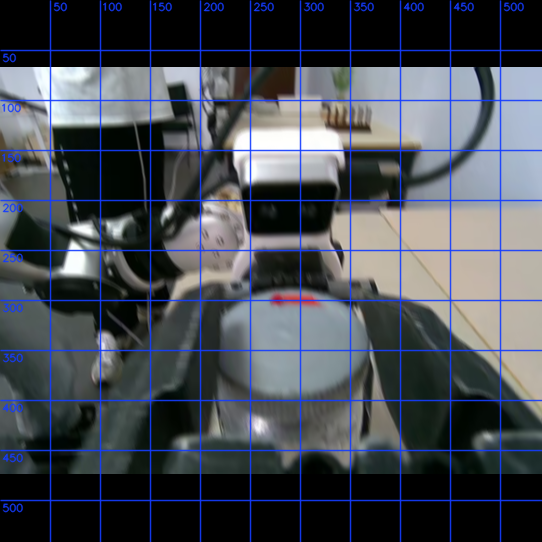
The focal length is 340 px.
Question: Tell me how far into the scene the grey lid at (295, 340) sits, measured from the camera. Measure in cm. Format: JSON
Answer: {"answer_cm": 10.1}

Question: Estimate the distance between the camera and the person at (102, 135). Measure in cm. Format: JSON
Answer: {"answer_cm": 91.1}

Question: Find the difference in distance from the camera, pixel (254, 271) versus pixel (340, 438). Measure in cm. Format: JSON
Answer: {"answer_cm": 6.6}

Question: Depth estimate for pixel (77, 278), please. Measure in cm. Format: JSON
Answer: {"answer_cm": 26.0}

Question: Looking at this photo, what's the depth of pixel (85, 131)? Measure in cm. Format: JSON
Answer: {"answer_cm": 89.9}

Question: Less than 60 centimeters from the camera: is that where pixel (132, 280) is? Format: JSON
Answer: {"answer": true}

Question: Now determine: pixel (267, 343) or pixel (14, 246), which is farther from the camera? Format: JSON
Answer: {"answer": "pixel (14, 246)"}

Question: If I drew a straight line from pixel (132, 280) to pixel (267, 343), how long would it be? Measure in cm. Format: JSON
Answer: {"answer_cm": 21.0}

